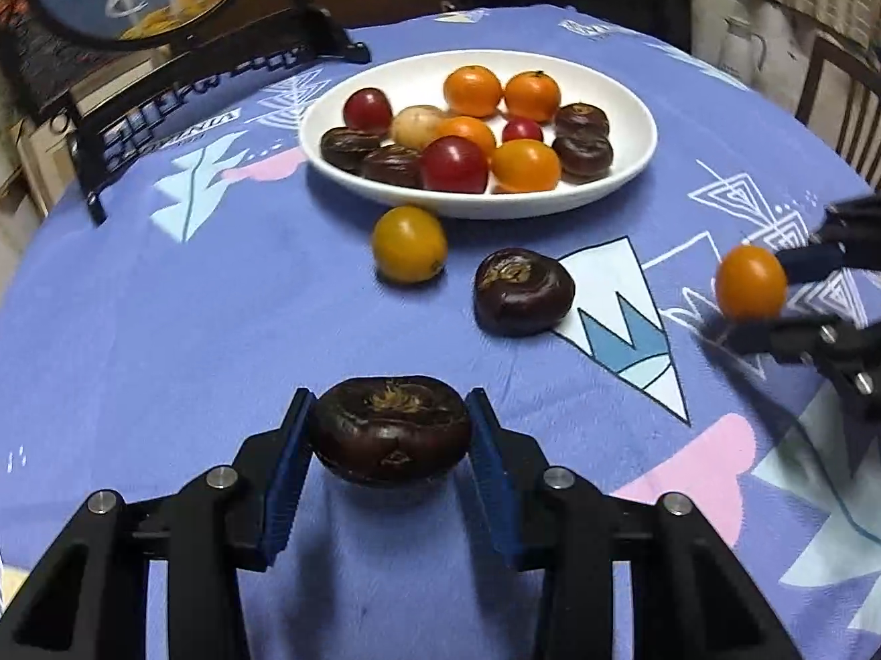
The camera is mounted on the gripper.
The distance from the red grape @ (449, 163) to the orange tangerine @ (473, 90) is 118 mm.
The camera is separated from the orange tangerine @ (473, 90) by 274 mm.
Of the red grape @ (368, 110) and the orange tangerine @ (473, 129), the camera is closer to the orange tangerine.
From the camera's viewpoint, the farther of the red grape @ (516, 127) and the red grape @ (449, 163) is the red grape @ (516, 127).
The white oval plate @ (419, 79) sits 345 mm from the camera.
